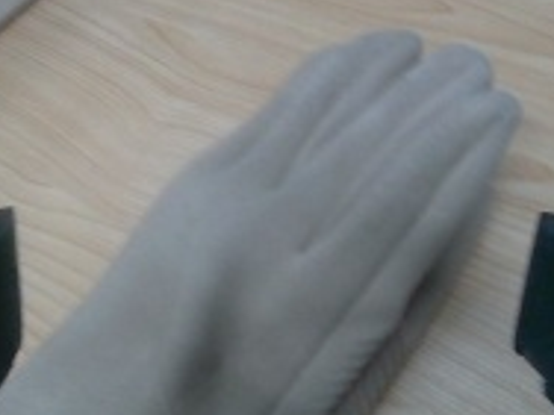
<question>Farther one, the surface at column 63, row 148 or the surface at column 366, row 272?</question>
<answer>The surface at column 63, row 148</answer>
<question>camera to the surface at column 184, row 7 distance pls
In cm, please.</question>
<answer>30.6 centimetres</answer>
<question>Is the surface at column 346, row 369 further away from the camera than the surface at column 296, row 86?</question>
<answer>No</answer>
<question>Guess how far the surface at column 39, row 198 is from the lens. In cm, please.</question>
<answer>24.8 centimetres</answer>
